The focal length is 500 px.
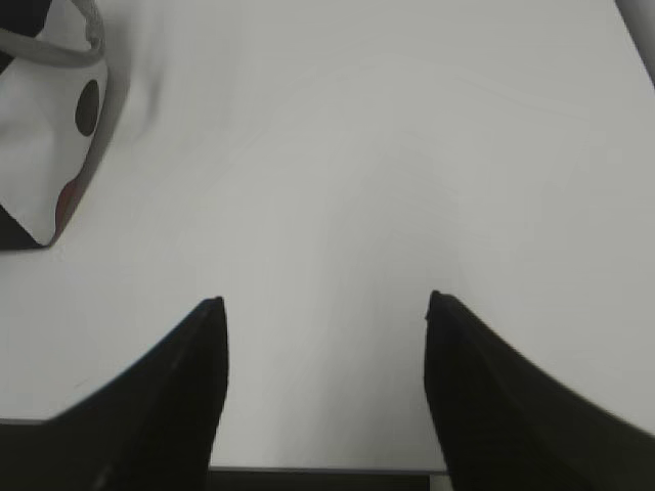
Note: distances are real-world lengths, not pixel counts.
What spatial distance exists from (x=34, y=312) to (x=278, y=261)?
18.3cm

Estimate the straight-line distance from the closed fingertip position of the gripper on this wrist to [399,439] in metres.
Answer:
0.23

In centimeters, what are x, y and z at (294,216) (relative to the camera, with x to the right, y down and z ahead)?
(-3.0, -0.9, 41.5)

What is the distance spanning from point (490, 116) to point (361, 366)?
0.875 feet

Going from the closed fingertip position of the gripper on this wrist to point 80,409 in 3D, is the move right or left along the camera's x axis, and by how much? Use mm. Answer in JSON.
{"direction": "left", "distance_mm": 36}

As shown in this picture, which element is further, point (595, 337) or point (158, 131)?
point (158, 131)

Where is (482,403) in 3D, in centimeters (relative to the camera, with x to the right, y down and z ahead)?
(2.5, 2.9, 8.4)

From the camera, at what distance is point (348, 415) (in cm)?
32.4

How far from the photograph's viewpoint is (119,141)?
470 mm

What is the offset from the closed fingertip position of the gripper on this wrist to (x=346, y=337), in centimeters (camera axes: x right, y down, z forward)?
(1.3, 5.2, 23.2)

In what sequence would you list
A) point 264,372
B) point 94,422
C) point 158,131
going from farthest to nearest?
point 158,131, point 264,372, point 94,422

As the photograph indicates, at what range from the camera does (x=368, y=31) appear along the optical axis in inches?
21.66

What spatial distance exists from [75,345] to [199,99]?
10.16 inches

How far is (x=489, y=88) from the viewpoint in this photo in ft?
1.60

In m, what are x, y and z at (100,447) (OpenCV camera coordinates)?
(-0.029, 0.028, 0.065)

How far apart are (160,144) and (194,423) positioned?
1.349 ft

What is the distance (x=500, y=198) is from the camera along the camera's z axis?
41.3cm

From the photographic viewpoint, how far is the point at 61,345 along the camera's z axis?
1.177 feet

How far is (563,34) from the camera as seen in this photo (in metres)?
0.53

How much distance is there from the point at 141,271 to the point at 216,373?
30.7 centimetres

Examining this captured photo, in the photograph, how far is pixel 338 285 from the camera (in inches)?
14.82

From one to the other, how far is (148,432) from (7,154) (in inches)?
14.34

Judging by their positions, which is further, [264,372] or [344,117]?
[344,117]

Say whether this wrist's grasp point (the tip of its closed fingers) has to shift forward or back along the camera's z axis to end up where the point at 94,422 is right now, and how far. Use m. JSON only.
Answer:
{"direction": "back", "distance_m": 0.050}

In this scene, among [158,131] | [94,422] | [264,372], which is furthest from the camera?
[158,131]

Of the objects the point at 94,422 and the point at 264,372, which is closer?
the point at 94,422

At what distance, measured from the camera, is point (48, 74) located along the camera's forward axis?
0.38 metres
